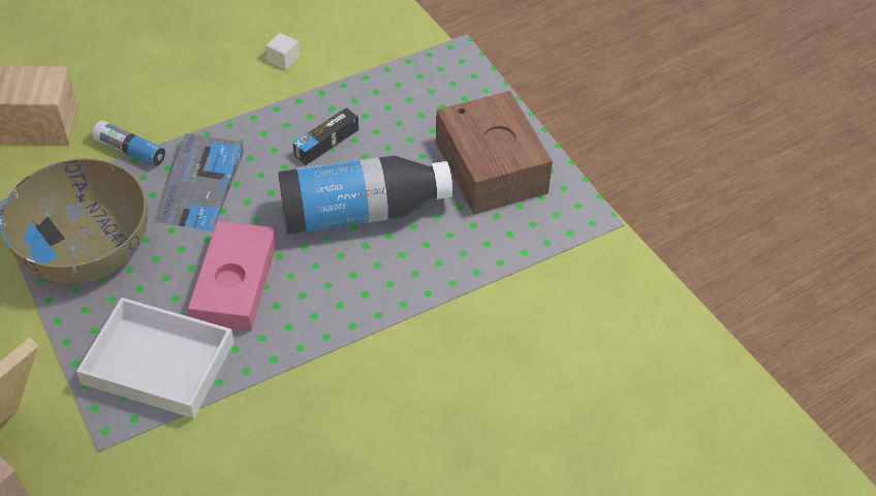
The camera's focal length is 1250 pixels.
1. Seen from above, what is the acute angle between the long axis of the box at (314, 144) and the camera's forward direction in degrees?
44 deg
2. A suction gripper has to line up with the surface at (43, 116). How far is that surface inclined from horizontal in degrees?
90 deg
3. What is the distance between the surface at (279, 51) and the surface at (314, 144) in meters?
0.122 m
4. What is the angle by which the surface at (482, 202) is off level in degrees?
90 deg
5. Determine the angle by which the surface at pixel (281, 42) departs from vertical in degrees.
90 deg
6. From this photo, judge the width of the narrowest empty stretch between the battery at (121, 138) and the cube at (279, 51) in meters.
0.145 m
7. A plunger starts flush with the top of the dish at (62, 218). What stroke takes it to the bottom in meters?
0.037 m
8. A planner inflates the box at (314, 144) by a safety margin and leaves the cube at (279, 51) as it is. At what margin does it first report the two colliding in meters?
0.089 m
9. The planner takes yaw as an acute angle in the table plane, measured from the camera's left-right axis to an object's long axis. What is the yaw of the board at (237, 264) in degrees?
82 deg
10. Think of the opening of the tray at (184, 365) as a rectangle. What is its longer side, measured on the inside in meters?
0.088 m
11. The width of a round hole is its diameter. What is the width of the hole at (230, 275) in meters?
0.024 m
